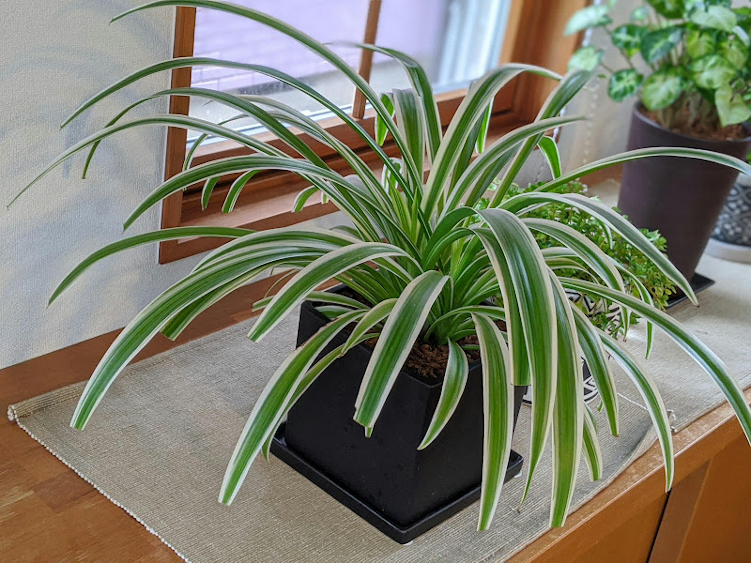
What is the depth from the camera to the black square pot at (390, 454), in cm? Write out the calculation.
Edges: (270, 444), (482, 444)
True size across the view: about 20.5 cm
Size in the image = 482 - 270 = 212 px
Focal length: about 950 px
Depth = focal length * true size / size in the image = 950 * 20.5 / 212 = 91.9 cm
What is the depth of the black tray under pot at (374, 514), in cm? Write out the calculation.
Edges: (270, 443), (519, 473)
True size across the view: about 25.6 cm
Size in the image = sqrt((519 - 270)^2 + (473 - 443)^2) = 251 px
Depth = focal length * true size / size in the image = 950 * 25.6 / 251 = 96.9 cm
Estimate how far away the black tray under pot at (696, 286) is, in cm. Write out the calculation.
Edges: (665, 306), (714, 280)
True size across the view: about 9.1 cm
Size in the image = sqrt((714 - 665)^2 + (306 - 280)^2) = 55 px
Depth = focal length * true size / size in the image = 950 * 9.1 / 55 = 157.2 cm
